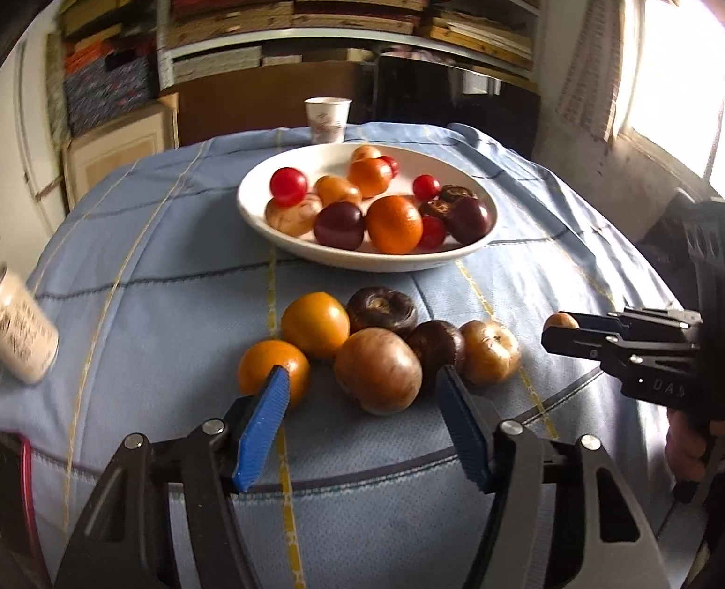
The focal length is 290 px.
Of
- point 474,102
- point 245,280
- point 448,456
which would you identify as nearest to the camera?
point 448,456

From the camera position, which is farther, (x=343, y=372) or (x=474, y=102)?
(x=474, y=102)

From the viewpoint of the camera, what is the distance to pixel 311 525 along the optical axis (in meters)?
0.10

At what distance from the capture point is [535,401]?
0.15 meters

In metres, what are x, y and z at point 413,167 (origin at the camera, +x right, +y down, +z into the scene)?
(0.065, -0.164, 0.341)

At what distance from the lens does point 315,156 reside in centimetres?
32.9

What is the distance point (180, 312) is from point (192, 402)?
74mm

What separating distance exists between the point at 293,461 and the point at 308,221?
163 mm

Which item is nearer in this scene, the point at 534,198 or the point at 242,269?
the point at 242,269

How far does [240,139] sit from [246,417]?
54.0 centimetres

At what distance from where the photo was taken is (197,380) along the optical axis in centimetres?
14.7

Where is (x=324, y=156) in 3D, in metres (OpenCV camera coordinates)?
(-0.048, -0.175, 0.334)

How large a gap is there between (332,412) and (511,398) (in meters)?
0.11

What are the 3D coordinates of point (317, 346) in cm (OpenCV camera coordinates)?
(-2.3, 2.7, 14.5)

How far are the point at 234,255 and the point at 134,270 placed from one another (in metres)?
0.10

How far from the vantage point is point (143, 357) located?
151 mm

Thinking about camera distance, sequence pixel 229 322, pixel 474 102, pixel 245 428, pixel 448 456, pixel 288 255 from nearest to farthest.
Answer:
pixel 245 428
pixel 448 456
pixel 229 322
pixel 288 255
pixel 474 102

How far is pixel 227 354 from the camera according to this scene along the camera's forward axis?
0.16 metres

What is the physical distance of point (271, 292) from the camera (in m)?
0.20

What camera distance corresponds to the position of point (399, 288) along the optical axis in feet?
0.69

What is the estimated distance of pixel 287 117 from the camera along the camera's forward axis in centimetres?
104.1

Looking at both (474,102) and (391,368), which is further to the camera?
(474,102)

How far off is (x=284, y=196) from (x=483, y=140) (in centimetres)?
52.2
